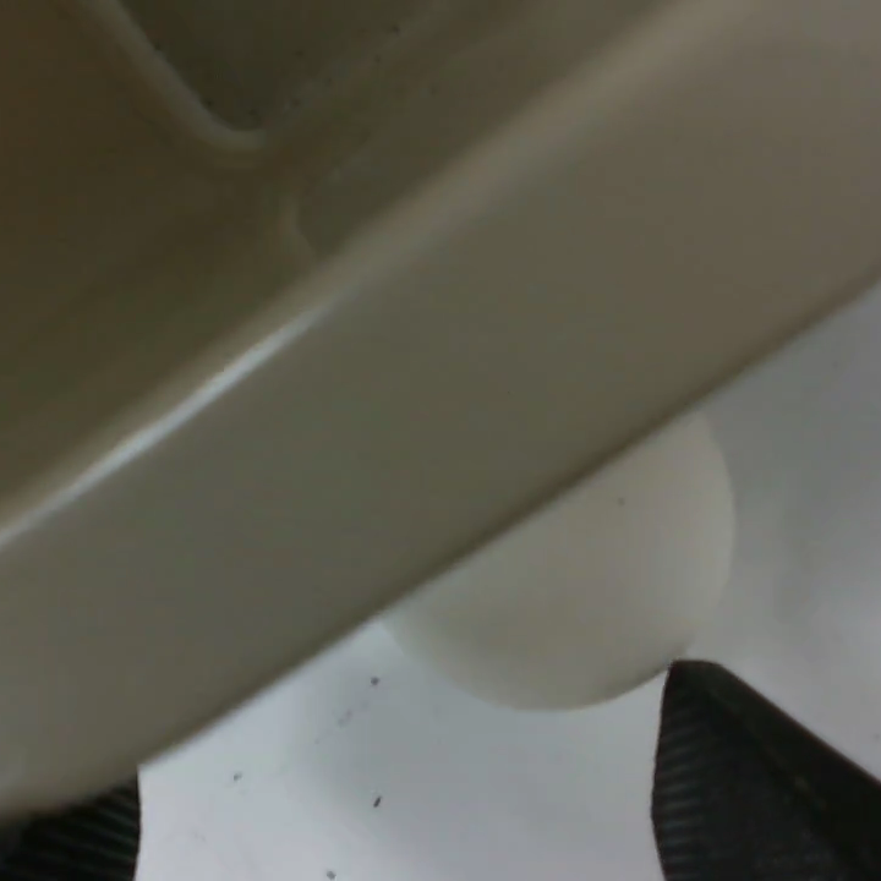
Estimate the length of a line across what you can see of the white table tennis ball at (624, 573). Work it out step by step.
Real size ~ 3.4 cm
Endpoints: (459, 683), (732, 502)
Apparent size = sqrt((732 - 459)**2 + (683 - 502)**2) = 328 px
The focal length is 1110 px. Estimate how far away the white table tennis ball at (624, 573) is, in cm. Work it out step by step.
Distance = focal length * real size / apparent size = 1110 * 3.4 / 328 = 11.5 cm
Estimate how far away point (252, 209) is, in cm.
13.3
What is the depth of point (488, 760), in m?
0.148
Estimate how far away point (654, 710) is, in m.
0.144
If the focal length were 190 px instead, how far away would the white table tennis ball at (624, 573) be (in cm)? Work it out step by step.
Distance = focal length * real size / apparent size = 190 * 3.4 / 328 = 2.0 cm
